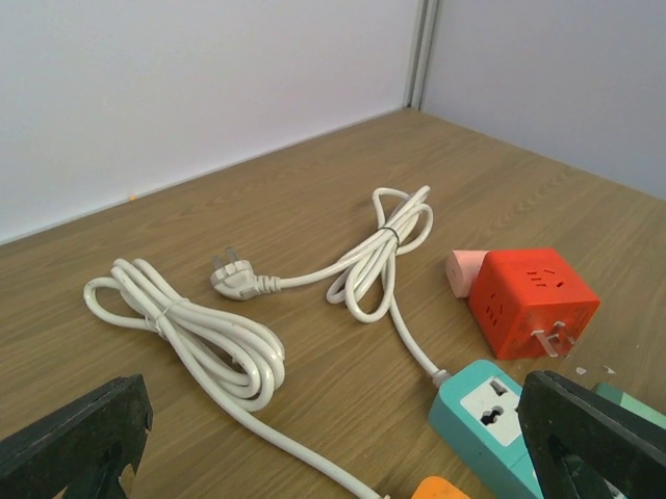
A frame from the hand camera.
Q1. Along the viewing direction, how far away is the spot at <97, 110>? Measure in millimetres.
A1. approx. 401 mm

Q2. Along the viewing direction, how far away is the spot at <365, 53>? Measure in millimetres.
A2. approx. 627 mm

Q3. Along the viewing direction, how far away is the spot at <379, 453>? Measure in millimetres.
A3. approx. 245 mm

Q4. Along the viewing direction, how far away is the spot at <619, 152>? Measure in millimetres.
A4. approx. 559 mm

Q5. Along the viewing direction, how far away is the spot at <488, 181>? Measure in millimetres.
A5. approx. 523 mm

